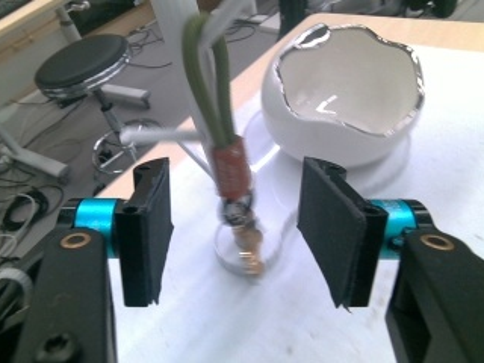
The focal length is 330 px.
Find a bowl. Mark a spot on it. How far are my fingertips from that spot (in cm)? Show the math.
Where the fingertips would meet: at (235, 203), depth ≈ 11.4 cm
Bowl: at (342, 91), depth ≈ 32.2 cm
Ahead = object depth − fingertip depth = 32.2 − 11.4 = 20.8 cm
Right of the fingertips ≈ 12.3 cm
Down from the fingertips ≈ -9.6 cm
Straight-line distance = √(ahead² + right² + down²) = √(20.8² + 12.3² + (-9.6)²) = 26.0 cm
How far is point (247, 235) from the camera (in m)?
0.23
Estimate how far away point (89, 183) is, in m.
1.41
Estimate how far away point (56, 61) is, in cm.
105.1
